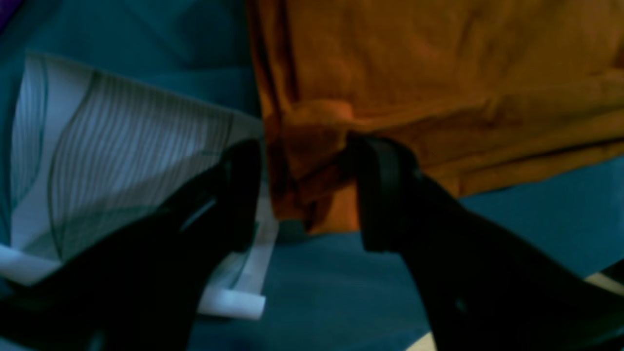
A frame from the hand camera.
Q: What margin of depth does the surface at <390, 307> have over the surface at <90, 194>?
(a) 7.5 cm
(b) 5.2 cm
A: (b) 5.2 cm
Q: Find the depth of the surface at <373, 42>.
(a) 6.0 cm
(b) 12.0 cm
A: (b) 12.0 cm
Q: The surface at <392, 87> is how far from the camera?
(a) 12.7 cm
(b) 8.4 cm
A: (a) 12.7 cm
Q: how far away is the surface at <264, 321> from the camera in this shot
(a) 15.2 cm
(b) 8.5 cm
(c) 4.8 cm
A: (a) 15.2 cm
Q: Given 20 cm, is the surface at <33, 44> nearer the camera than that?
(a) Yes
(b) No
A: (a) Yes
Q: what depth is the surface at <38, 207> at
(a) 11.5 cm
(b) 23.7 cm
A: (a) 11.5 cm
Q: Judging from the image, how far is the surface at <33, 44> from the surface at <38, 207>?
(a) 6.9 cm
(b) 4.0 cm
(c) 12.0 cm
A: (a) 6.9 cm
